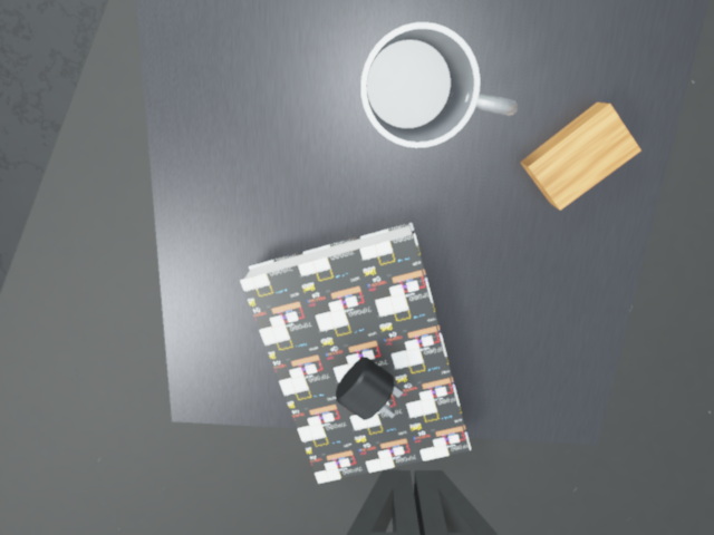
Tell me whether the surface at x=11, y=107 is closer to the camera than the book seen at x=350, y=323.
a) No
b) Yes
a
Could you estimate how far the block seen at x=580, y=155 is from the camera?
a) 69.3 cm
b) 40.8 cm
b
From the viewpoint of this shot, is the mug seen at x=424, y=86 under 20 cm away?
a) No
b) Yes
a
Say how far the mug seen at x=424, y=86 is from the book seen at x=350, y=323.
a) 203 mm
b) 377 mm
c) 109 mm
a
